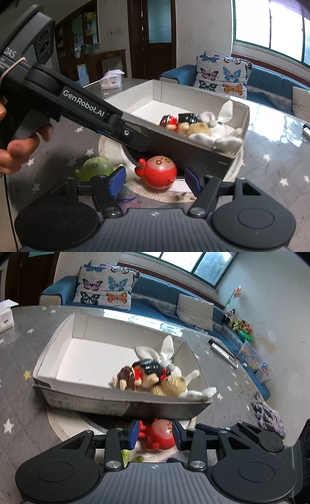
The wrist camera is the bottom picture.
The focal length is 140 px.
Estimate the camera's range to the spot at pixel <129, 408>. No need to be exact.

About 20 cm.

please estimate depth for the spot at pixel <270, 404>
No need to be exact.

About 161 cm.

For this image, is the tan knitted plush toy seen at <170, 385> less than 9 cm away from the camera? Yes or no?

No.

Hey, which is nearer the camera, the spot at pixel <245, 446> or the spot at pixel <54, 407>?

The spot at pixel <245, 446>.

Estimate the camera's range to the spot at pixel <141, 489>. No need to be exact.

About 4 cm.

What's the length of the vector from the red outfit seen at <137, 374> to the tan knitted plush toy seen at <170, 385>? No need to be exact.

About 6 cm.

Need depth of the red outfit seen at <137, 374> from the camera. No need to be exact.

About 24 cm.

